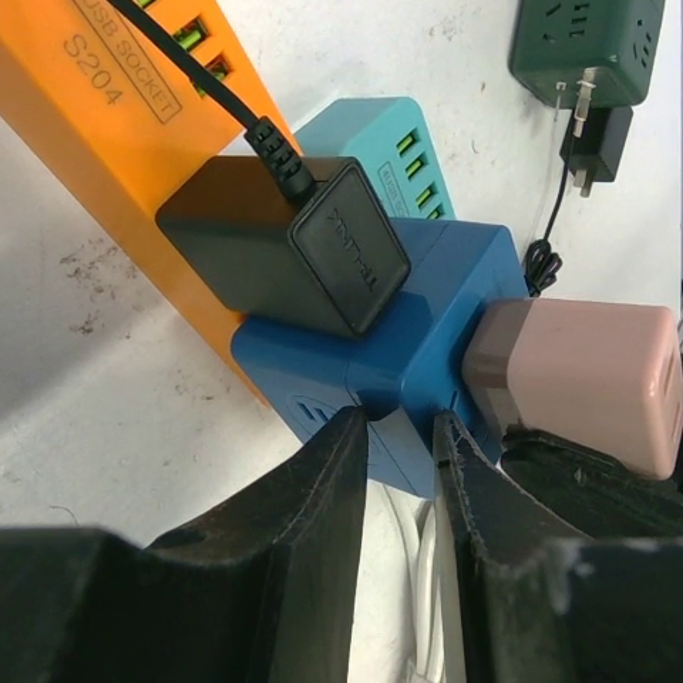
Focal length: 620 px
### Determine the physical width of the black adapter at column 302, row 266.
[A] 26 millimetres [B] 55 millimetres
B

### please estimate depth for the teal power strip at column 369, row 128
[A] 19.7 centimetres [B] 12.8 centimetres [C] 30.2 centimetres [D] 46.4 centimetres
A

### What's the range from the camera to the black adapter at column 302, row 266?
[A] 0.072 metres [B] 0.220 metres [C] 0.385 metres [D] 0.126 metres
D

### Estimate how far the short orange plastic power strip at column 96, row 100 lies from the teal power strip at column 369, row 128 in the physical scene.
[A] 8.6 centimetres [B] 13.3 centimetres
A

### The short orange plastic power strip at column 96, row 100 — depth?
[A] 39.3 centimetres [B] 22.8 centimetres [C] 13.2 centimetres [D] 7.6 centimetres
C

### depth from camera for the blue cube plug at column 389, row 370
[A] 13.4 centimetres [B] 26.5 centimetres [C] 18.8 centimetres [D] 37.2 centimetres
A

